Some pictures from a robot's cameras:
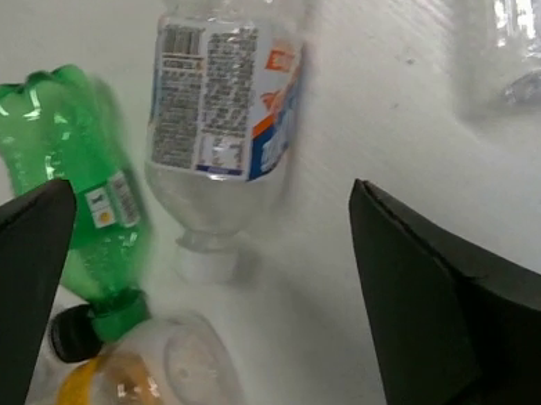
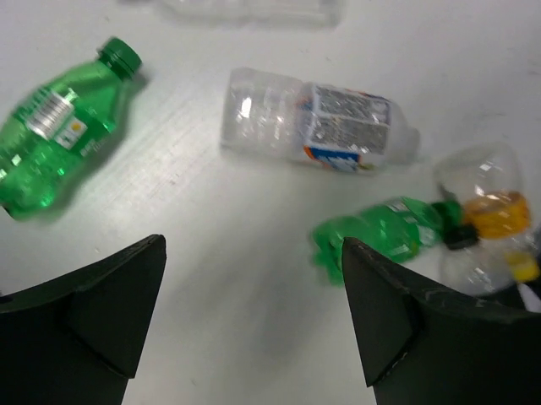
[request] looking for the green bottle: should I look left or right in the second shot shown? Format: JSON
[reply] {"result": "left"}
